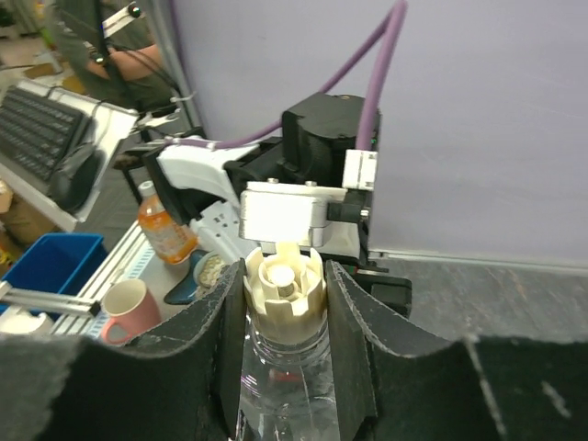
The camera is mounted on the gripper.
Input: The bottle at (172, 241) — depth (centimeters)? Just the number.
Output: 79.7
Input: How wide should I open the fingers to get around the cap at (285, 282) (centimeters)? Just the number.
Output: 2.9
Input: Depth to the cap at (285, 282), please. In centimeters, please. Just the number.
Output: 12.7
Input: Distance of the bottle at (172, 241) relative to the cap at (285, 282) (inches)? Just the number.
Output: 28.4
